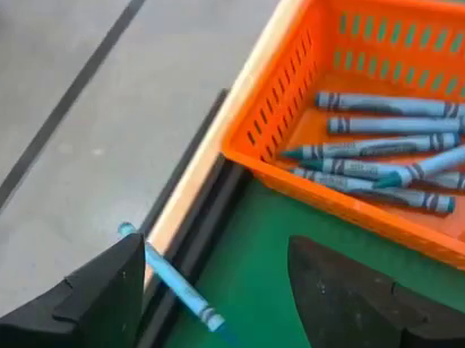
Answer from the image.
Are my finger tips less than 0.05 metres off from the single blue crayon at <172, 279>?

No

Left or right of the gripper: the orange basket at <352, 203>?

Right

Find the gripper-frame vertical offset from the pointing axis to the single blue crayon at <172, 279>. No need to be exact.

Down by 0.06 metres

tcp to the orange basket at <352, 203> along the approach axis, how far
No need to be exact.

0.04 metres

